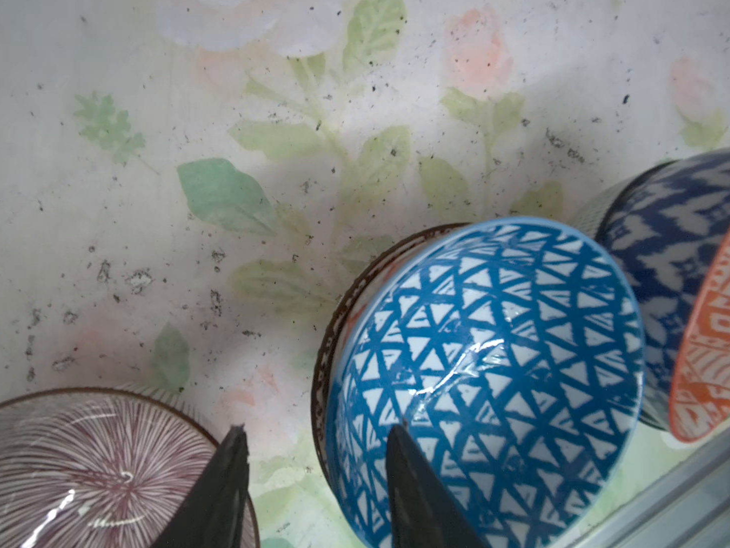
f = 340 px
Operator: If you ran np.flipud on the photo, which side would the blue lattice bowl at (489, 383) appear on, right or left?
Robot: right
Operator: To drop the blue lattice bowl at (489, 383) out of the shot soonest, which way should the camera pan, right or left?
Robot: left
